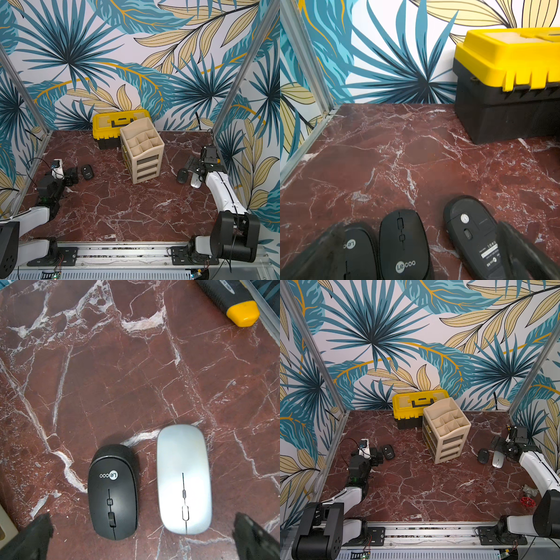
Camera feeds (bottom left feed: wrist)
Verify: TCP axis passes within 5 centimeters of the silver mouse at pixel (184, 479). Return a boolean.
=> False
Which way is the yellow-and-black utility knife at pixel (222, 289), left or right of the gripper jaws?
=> From what I can see, right.
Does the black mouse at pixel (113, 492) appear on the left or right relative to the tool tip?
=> Left, that's it.
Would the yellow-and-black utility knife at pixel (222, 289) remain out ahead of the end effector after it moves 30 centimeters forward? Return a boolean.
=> False
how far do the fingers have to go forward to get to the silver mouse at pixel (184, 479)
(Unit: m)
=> Around 0.089 meters forward.
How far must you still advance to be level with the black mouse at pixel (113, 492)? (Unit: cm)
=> Estimated 8.6 centimeters.
